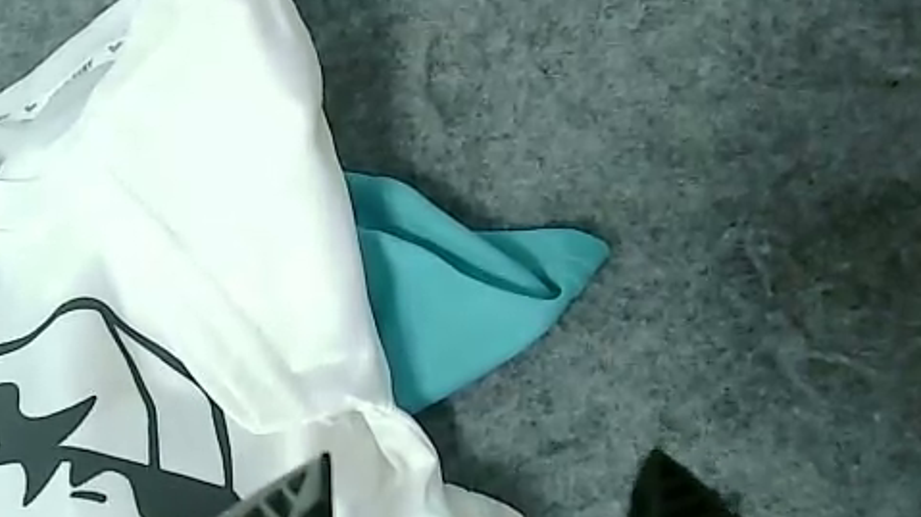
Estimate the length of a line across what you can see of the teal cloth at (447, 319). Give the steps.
Real span: about 5.8 cm
Endpoints: (423, 409), (472, 231)
Span in the image = sqrt((472 - 423)^2 + (409 - 231)^2) = 185 px
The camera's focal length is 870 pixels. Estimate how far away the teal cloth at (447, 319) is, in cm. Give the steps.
Depth = focal length * real span / span in the image = 870 * 5.8 / 185 = 27.3 cm
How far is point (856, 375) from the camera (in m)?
0.251
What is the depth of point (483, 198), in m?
0.286
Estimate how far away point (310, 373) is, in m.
0.256
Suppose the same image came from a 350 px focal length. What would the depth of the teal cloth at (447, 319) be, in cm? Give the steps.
Depth = focal length * real span / span in the image = 350 * 5.8 / 185 = 11.0 cm
